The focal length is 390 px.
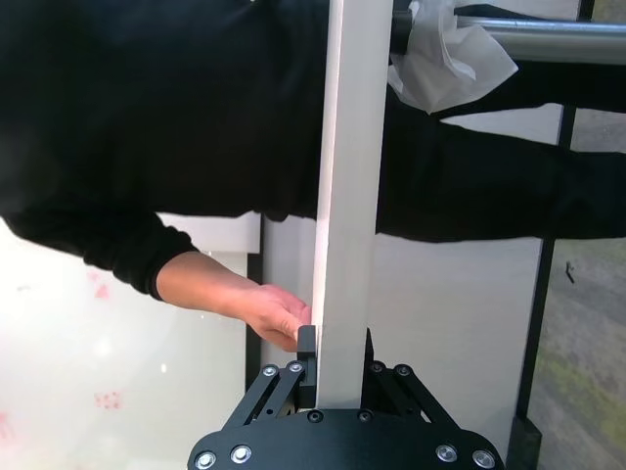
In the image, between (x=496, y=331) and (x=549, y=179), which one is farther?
(x=496, y=331)

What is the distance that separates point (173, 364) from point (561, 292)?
53.70 inches

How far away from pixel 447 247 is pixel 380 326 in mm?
363

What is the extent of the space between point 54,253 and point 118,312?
0.294m

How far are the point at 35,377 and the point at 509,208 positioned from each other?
1620 millimetres

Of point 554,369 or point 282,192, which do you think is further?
point 554,369

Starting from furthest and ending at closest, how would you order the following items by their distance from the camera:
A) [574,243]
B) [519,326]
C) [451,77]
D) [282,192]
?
[519,326] → [574,243] → [282,192] → [451,77]

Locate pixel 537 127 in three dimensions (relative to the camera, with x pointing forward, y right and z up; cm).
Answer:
(126.7, 76.3, 37.0)

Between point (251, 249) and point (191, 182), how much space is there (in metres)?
0.724

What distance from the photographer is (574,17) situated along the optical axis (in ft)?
3.880

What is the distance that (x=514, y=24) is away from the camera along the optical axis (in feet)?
0.957

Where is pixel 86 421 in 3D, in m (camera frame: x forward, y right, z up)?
(1.429, -0.834, -0.685)

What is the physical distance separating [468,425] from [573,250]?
75.5 cm

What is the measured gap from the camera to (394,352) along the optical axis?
4.562ft

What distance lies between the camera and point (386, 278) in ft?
4.384

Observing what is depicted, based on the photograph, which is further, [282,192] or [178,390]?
[178,390]

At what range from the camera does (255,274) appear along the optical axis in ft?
4.319

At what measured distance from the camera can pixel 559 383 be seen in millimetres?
1238

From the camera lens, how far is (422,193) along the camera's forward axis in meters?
0.629

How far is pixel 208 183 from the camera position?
1.910ft

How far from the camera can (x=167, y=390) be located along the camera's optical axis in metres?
1.413

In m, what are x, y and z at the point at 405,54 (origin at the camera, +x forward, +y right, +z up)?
(0.291, 0.074, 0.141)

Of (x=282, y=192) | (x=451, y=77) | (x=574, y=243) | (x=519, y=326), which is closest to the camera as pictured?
(x=451, y=77)
